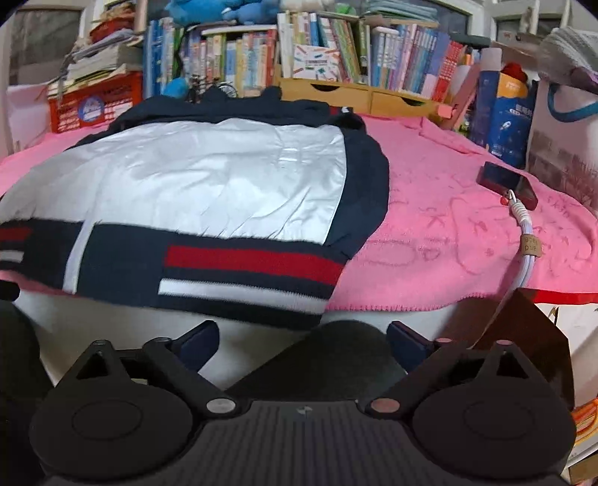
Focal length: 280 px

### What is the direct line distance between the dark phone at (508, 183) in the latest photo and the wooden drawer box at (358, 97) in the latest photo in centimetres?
49.3 cm

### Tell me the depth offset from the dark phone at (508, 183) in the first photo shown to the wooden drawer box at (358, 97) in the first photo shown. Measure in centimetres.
36.1 cm

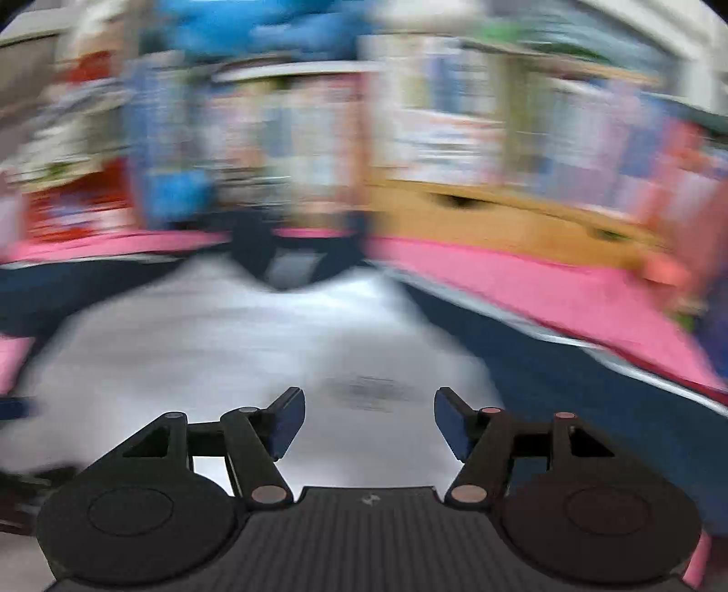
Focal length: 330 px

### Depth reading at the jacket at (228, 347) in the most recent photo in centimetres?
25.8 cm

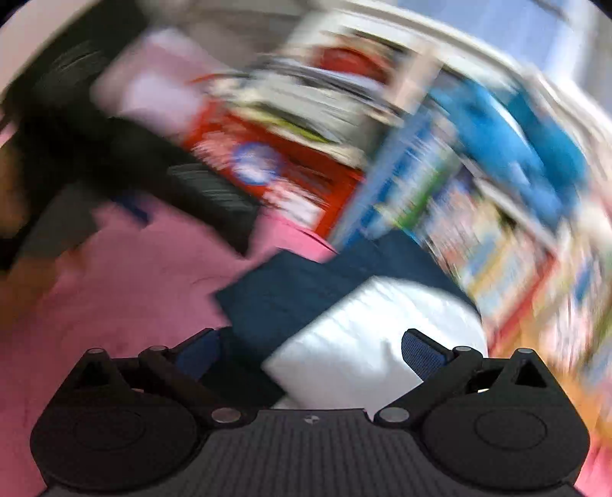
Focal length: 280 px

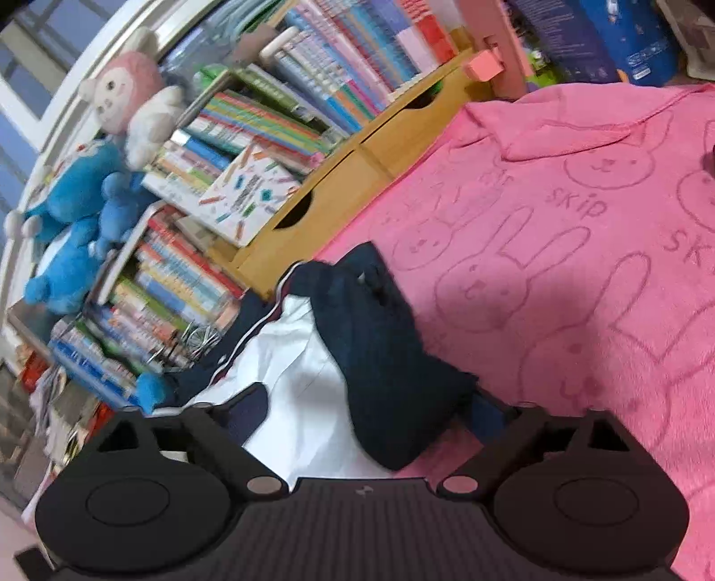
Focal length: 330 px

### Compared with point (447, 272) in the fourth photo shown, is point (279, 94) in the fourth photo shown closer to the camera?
no

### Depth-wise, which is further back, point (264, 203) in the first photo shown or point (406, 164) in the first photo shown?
point (406, 164) in the first photo shown

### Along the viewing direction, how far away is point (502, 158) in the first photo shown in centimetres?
44.9 cm

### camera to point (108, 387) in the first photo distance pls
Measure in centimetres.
5.2 cm

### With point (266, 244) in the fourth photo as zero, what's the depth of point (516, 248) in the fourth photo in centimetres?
-23.9 cm

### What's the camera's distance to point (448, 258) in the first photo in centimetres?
17.7 cm

